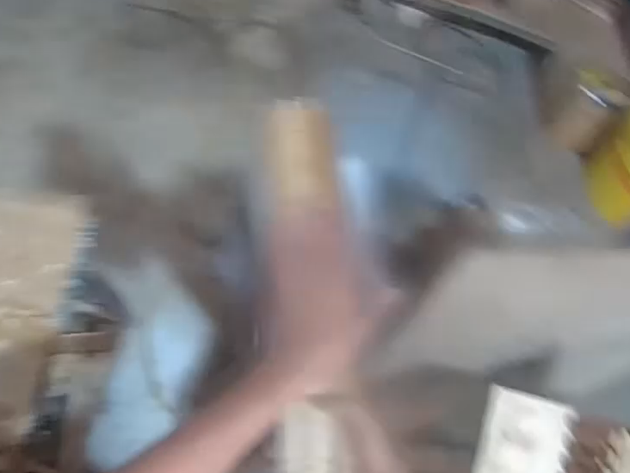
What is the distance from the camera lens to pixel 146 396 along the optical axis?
1285 mm

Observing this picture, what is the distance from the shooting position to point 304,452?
0.522 m

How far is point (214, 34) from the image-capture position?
1.737m

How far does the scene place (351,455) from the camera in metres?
0.529

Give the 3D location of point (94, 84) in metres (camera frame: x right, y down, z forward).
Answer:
(-0.688, -0.515, 1.582)

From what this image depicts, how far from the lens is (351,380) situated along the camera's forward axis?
0.546 m

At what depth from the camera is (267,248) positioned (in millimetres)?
580

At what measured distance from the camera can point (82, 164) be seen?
4.900 feet

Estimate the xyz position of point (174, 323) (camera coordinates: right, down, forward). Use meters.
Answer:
(-0.395, 0.245, 1.448)

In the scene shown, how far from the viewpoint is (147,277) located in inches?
57.67

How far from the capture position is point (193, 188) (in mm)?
1636
